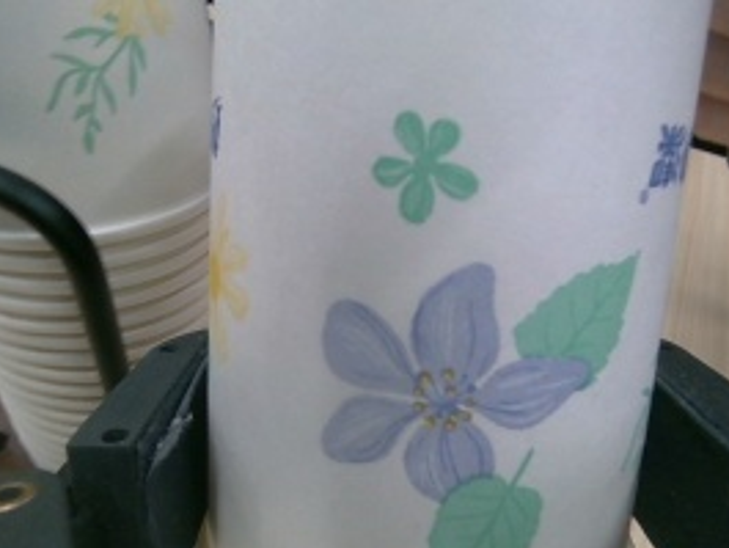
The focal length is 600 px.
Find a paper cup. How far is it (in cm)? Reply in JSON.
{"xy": [452, 136], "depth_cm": 4.8}
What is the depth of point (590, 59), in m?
0.047
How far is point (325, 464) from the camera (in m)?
0.057
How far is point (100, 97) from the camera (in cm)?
10.1
